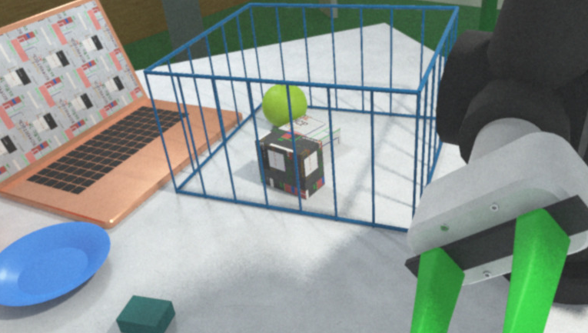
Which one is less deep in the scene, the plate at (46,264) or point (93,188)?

The plate at (46,264)

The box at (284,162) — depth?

68.1 centimeters

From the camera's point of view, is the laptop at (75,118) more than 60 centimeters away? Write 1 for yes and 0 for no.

1

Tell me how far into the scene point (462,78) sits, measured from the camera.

39.5 centimeters

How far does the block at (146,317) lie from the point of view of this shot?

51.4 centimeters

